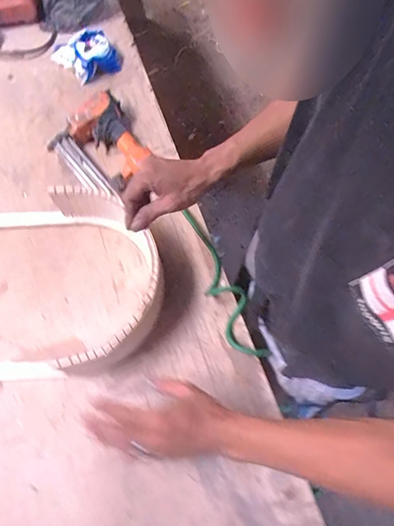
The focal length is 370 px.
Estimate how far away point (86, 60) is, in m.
0.821
